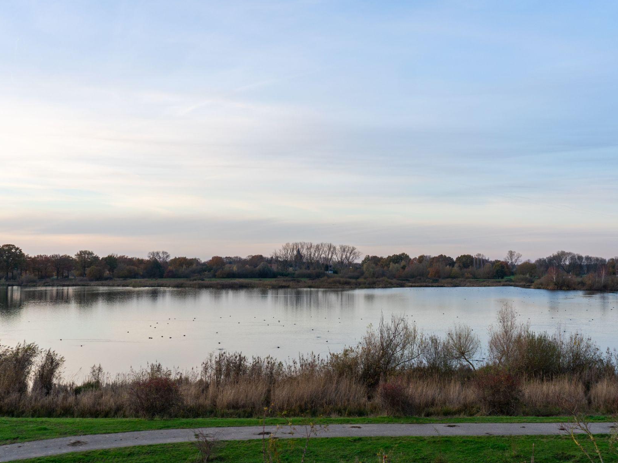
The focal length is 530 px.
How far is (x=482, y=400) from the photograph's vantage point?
13.2 meters

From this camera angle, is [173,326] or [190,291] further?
[190,291]

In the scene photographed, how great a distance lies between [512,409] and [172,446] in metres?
8.41

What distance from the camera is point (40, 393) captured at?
566 inches

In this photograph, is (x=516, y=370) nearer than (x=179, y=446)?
No

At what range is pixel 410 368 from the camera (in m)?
18.4

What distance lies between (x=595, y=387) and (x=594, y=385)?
1.97 ft

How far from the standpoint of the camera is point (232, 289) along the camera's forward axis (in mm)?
78318

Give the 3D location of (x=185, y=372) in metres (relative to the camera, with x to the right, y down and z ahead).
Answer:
(-4.64, 5.31, 19.66)

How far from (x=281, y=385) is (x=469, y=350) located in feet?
32.3

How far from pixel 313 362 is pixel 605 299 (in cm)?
5584

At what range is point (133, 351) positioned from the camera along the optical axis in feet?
83.8

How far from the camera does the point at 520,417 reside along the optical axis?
1153 centimetres

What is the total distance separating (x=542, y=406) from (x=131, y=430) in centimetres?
1007

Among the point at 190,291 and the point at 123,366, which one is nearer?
the point at 123,366

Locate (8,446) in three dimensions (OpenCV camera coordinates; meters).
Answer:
(-4.92, 3.54, 8.56)

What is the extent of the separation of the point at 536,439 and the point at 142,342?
75.0 ft

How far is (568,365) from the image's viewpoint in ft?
62.3

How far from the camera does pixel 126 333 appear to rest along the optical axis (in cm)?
3135

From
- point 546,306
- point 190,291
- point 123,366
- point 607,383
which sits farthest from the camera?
point 190,291

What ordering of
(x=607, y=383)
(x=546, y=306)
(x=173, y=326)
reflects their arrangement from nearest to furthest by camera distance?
(x=607, y=383), (x=173, y=326), (x=546, y=306)

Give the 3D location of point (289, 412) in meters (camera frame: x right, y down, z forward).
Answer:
(-0.47, 4.44, 12.80)

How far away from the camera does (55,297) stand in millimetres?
56979
